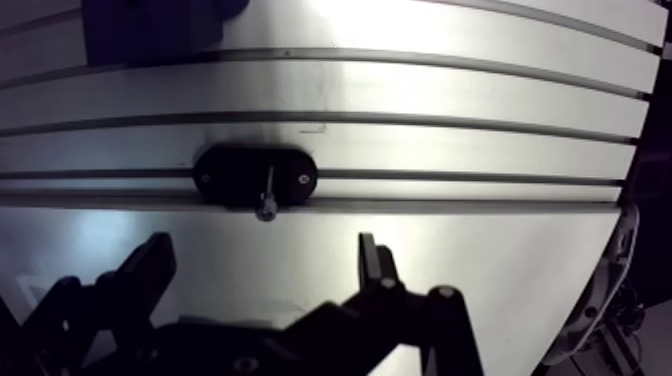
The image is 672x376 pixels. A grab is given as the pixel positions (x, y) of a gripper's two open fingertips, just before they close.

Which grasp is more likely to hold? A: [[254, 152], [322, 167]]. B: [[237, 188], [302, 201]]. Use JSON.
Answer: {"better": "B", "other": "misses"}

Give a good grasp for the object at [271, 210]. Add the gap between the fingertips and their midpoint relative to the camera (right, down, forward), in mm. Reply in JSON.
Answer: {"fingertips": [[250, 180], [293, 197]], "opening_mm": 37, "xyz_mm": [-47, -8, 298]}

